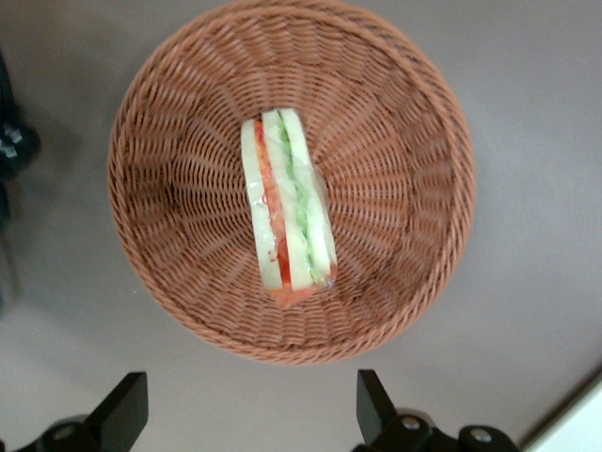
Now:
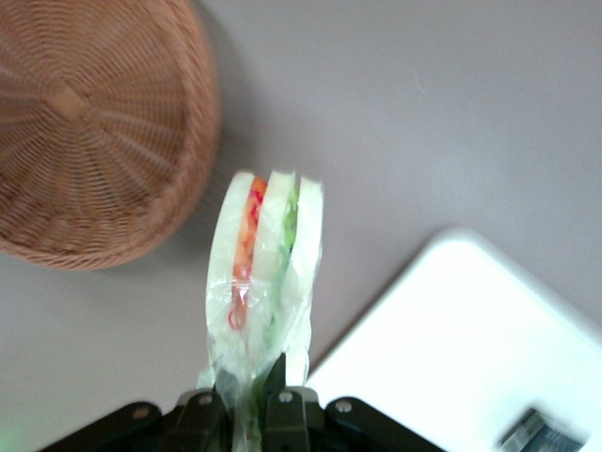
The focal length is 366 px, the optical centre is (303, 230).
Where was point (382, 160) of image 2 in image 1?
out of view
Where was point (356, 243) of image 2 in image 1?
[587, 314]
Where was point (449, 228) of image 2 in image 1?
out of view
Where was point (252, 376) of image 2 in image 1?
moved
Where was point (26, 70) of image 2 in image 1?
hidden
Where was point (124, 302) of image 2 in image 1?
[321, 383]
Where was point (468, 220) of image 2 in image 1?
out of view
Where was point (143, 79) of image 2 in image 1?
[369, 165]
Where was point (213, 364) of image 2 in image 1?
moved
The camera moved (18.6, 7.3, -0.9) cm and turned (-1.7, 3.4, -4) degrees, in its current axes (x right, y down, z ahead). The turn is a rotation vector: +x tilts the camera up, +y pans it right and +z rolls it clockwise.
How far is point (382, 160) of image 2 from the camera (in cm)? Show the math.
In image 1: out of view, so can't triangulate
Estimated depth ≈ 33.9 cm
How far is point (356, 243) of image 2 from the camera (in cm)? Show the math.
In image 1: (587, 314)
Lens distortion: small
Corrected for the turn = (587, 314) rotated by (1.7, -3.4, 4) degrees = (546, 317)
Parallax in x = 546 - 356 = 190 px
Pixels from centre = 546 - 303 = 243 px
Depth = (focal length × move right - pixels from centre × move ahead) / parallax = (366 × 18.6 - 243 × (-0.9)) / 190 = (6807.6 - (-218.7)) / 190 = 7026.3 / 190 = 37.0 cm
